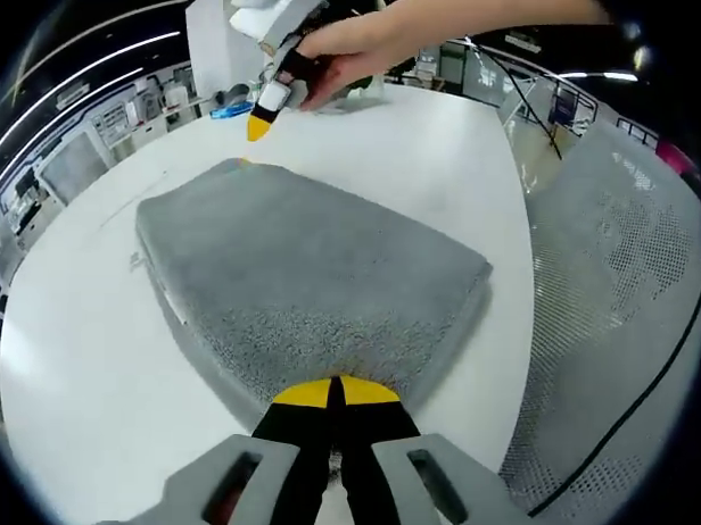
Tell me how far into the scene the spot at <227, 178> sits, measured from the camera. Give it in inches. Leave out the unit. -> 9.7
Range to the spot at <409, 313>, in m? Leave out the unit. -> 0.128
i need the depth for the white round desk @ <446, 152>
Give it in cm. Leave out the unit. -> 35.6
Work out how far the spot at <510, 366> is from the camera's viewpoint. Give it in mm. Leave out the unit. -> 123
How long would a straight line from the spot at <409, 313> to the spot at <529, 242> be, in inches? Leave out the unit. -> 7.3
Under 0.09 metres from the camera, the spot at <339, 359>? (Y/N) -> N
